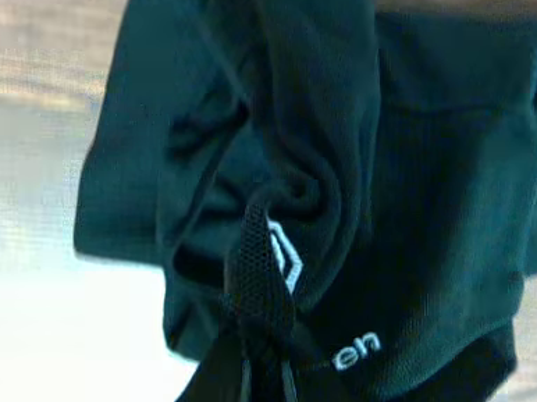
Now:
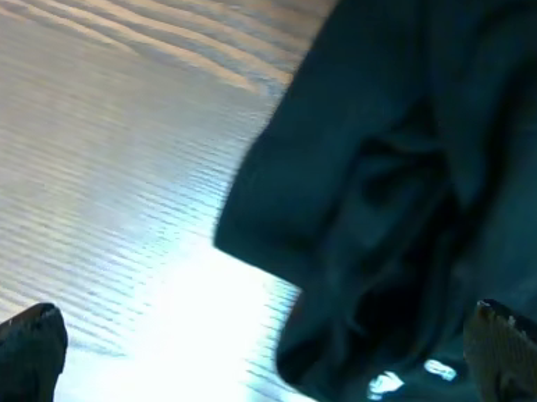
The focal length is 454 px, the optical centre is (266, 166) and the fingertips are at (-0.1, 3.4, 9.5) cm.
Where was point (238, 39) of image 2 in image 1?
[50, 61]
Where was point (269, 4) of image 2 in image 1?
[68, 23]
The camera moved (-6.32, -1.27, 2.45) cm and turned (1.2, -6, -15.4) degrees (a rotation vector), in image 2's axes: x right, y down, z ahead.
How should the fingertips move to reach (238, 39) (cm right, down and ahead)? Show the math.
In image 1: (50, 61)
Lens distortion: small
With the camera's turn undone = (50, 61) rotated by (-1.2, 6, 15.4) degrees = (138, 30)
Shift in x = 138 - 238 = -100 px
Pixels from centre = 138 - 266 = -128 px
Depth = (focal length · move right - pixels from centre · move ahead) / shift = (454 · (-6.32) - (-128) · 2.45) / (-100) = (-2869.28 - (-313.6)) / (-100) = -2555.68 / (-100) = 25.6 cm
Right of the camera = (x - centre x) · depth / focal length = (238 - 266) · 25.6 / 454 = -1.6 cm
Down from the camera = (y - centre y) · depth / focal length = (39 - 166) · 25.6 / 454 = -7.2 cm
From the fingertips = (right, down, depth) - fingertips = (-1.6, -7.2, 25.6) - (-0.1, 3.4, 9.5) = (-1.5, -10.6, 16.1) cm
Between the fingers? no
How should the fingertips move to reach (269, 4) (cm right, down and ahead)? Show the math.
In image 1: (68, 23)
Lens distortion: small
With the camera's turn undone = (68, 23) rotated by (-1.2, 6, 15.4) degrees = (164, -1)
Shift in x = 164 - 269 = -105 px
Pixels from centre = 164 - 266 = -102 px
Depth = (focal length · move right - pixels from centre · move ahead) / shift = (454 · (-6.32) - (-102) · 2.45) / (-105) = (-2869.28 - (-249.9)) / (-105) = -2619.38 / (-105) = 24.9 cm
Right of the camera = (x - centre x) · depth / focal length = (269 - 266) · 24.9 / 454 = 0.2 cm
Down from the camera = (y - centre y) · depth / focal length = (4 - 166) · 24.9 / 454 = -8.9 cm
From the fingertips = (right, down, depth) - fingertips = (0.2, -8.9, 24.9) - (-0.1, 3.4, 9.5) = (0.3, -12.3, 15.4) cm
Between the fingers? no
